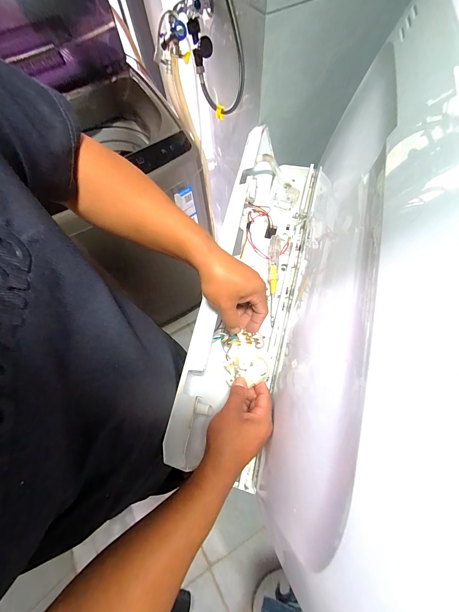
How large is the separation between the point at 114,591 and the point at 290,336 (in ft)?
1.319

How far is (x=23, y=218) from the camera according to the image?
174 mm

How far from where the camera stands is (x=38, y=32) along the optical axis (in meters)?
0.593

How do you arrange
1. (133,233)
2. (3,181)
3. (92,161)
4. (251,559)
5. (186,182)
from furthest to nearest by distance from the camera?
(251,559)
(186,182)
(133,233)
(92,161)
(3,181)

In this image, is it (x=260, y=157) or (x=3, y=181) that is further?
(x=260, y=157)

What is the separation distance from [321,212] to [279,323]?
32.8 centimetres

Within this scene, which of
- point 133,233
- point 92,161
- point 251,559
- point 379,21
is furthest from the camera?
point 251,559

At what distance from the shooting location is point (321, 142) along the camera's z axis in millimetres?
700

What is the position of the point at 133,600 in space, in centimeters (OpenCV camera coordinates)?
(-8.5, 25.9, 21.1)

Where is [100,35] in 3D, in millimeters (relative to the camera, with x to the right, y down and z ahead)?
(-369, -772, 684)

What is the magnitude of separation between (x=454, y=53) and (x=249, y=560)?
1.483 meters

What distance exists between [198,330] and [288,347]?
20.3 cm

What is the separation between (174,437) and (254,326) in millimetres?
184

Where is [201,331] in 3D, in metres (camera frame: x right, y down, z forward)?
(-0.043, 0.039, 0.367)

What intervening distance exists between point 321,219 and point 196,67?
18.95 inches

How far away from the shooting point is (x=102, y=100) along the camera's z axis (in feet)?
2.563

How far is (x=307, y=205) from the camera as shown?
0.565m

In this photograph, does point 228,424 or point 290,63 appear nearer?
point 228,424

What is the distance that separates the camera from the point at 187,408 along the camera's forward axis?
0.321 meters

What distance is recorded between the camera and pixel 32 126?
0.688 ft

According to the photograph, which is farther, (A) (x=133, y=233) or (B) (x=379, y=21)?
(B) (x=379, y=21)

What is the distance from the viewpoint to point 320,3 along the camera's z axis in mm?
435

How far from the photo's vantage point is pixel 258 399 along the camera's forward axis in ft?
1.140
